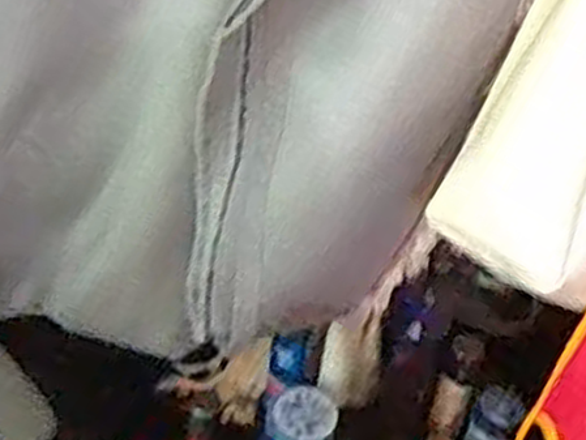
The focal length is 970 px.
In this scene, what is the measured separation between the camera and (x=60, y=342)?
1.056 metres

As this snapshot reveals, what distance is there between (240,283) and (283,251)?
0.043m

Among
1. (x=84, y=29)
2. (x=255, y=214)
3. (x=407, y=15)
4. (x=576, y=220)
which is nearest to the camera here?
(x=576, y=220)

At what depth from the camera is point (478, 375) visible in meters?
0.904

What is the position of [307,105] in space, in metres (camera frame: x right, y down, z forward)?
(0.011, -0.084, 0.711)

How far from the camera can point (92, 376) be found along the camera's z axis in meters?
1.038

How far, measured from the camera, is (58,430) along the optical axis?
3.342ft

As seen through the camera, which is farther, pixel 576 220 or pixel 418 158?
pixel 418 158

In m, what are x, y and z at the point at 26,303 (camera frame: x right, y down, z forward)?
(-0.297, 0.093, 1.085)

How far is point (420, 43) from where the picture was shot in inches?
26.52

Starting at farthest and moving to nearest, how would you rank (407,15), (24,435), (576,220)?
(24,435), (407,15), (576,220)

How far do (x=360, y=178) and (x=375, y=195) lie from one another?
0.66 inches

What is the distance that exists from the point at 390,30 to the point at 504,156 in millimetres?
124

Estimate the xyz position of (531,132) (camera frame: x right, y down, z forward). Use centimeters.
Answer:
(15.1, -5.5, 61.4)

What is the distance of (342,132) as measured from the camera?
0.710m

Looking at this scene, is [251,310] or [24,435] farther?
[24,435]

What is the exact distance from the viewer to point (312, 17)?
68.9 centimetres

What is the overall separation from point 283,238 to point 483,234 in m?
0.172

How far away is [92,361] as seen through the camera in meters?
1.043

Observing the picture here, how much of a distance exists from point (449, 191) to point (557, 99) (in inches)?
3.69

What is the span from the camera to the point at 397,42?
67.7 centimetres

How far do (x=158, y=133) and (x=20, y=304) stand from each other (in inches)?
14.16

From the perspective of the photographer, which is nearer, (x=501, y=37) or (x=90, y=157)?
(x=501, y=37)
